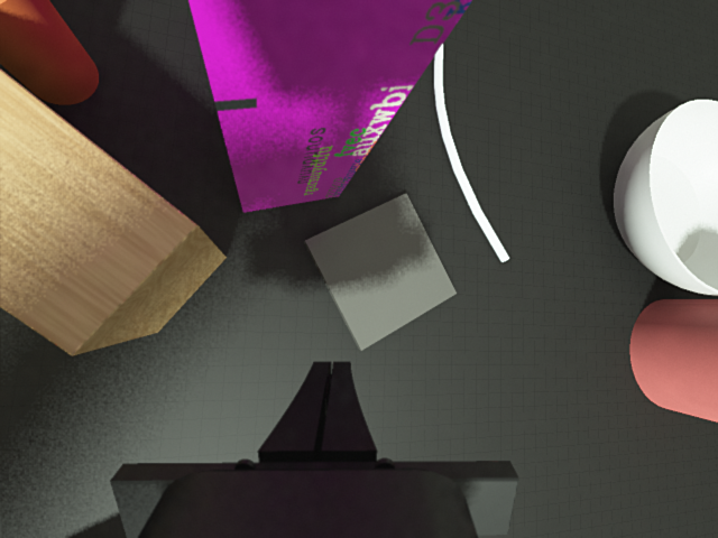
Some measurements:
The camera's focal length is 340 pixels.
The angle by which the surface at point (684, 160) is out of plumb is 47°.
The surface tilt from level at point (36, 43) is 90°.
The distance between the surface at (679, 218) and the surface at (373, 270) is 28.3 cm.
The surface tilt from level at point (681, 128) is 60°.
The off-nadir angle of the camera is 16°.
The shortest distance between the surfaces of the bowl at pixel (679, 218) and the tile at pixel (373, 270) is 14.1 cm.
